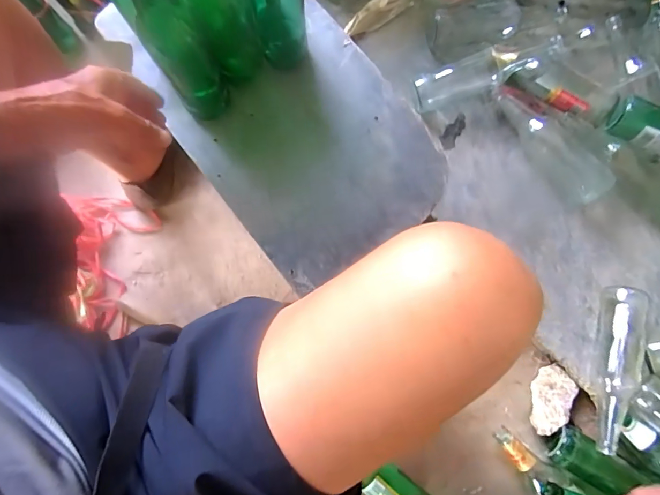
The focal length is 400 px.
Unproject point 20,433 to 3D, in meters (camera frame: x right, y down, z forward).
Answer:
(-0.200, 0.120, 0.258)

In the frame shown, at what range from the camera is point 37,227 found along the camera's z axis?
1.186ft

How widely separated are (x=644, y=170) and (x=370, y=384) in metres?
0.781

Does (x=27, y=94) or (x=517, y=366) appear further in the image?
(x=517, y=366)

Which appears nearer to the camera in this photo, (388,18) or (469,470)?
(469,470)

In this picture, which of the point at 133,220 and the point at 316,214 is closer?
the point at 316,214

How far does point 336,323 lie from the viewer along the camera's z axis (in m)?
0.250

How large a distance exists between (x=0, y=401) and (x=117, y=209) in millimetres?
568

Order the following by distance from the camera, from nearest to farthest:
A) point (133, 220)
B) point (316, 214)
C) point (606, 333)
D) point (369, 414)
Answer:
point (369, 414) < point (316, 214) < point (606, 333) < point (133, 220)

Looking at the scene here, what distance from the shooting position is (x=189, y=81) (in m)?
0.554

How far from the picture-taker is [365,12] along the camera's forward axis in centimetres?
81.2

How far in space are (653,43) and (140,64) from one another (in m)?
0.908

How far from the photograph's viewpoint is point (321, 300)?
0.277 metres

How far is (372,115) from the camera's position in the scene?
579mm

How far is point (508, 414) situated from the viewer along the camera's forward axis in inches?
28.23

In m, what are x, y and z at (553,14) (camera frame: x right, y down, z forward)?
(0.424, -0.442, 0.756)

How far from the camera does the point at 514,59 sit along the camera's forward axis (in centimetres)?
74.1

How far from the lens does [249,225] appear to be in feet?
1.796

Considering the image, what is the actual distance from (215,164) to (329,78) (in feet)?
0.697

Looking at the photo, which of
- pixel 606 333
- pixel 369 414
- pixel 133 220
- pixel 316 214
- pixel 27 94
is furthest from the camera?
pixel 133 220

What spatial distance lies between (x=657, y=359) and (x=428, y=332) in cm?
68.4

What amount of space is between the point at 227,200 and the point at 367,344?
0.384 m

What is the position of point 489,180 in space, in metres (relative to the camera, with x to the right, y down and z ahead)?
(0.305, -0.129, 0.763)
